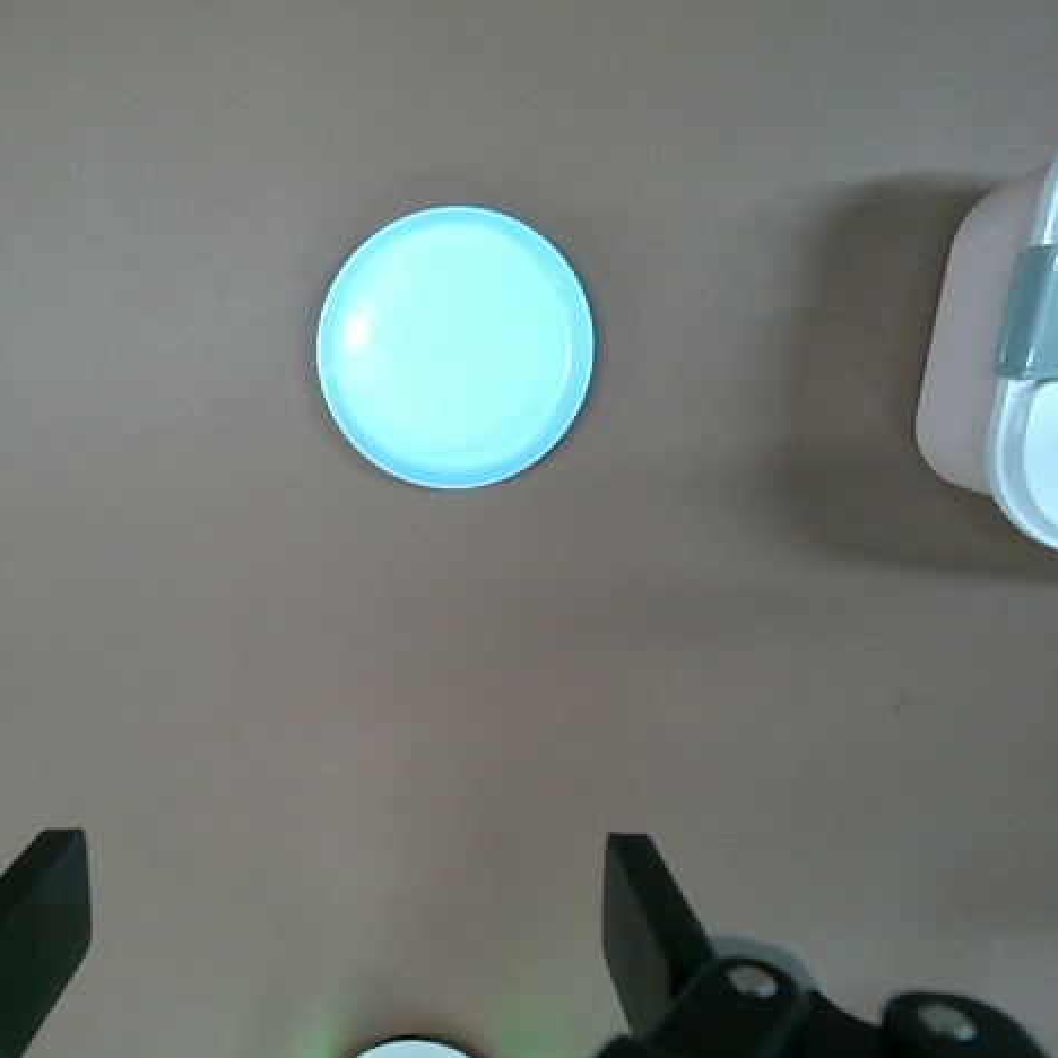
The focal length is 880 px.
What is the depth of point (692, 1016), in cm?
10.0
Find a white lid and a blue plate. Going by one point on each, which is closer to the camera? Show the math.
White lid: pixel (1054, 417), depth ~ 44.3 cm
Blue plate: pixel (455, 328), depth ~ 59.9 cm
Comparison: 44.3 < 59.9
Answer: white lid
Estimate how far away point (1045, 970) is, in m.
0.670
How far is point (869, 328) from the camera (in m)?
0.587
